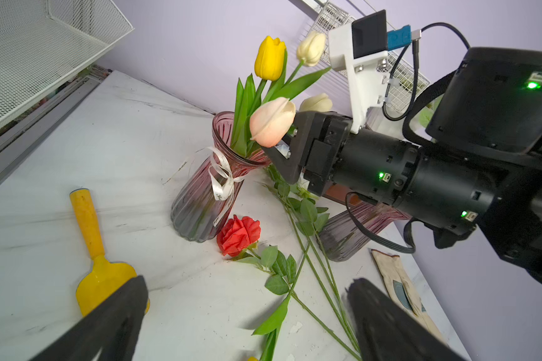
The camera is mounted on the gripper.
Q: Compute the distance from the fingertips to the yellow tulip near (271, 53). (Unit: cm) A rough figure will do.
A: 23 centimetres
